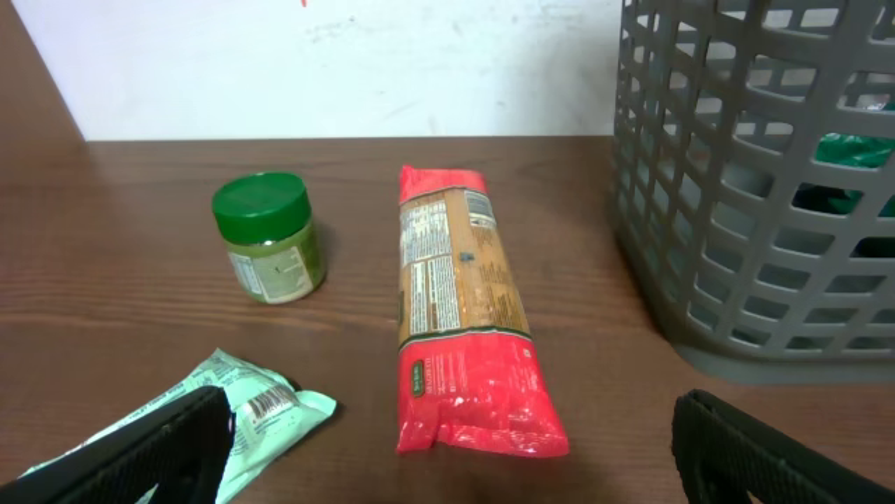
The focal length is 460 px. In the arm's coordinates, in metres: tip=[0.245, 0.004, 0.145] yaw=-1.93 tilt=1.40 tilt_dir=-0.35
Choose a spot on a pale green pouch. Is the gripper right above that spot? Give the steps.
Pale green pouch: at (277, 412)
Going straight down, the gripper lands: below the picture
Offset right in the picture ≈ -0.094 m
Offset up in the picture ≈ 0.086 m
Picture right, in the arm's axes = (cos(yaw), sin(yaw)) = (cos(-1.93), sin(-1.93)) = (-0.352, -0.936)
Picture up, in the arm's axes = (-sin(yaw), cos(yaw)) = (0.936, -0.352)
Move = offset right * picture right + offset up * picture up = -0.094 * (-0.352, -0.936) + 0.086 * (0.936, -0.352) = (0.114, 0.058) m
Goal = tip + move = (0.245, 0.004) + (0.114, 0.058) = (0.359, 0.062) m
Distance to move = sqrt(0.114^2 + 0.058^2) = 0.128 m
Lined up (within 0.02 m)? 0.128 >= 0.02, so no
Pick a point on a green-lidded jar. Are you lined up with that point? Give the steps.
Green-lidded jar: at (262, 203)
Going straight down, the gripper lands: below the picture
Offset right in the picture ≈ -0.134 m
Offset up in the picture ≈ 0.219 m
Picture right, in the arm's axes = (cos(yaw), sin(yaw)) = (cos(-1.93), sin(-1.93)) = (-0.352, -0.936)
Picture up, in the arm's axes = (-sin(yaw), cos(yaw)) = (0.936, -0.352)
Move = offset right * picture right + offset up * picture up = -0.134 * (-0.352, -0.936) + 0.219 * (0.936, -0.352) = (0.252, 0.048) m
Goal = tip + move = (0.245, 0.004) + (0.252, 0.048) = (0.497, 0.052) m
Distance to move = sqrt(0.252^2 + 0.048^2) = 0.257 m
Lined up (within 0.02 m)? 0.257 >= 0.02, so no
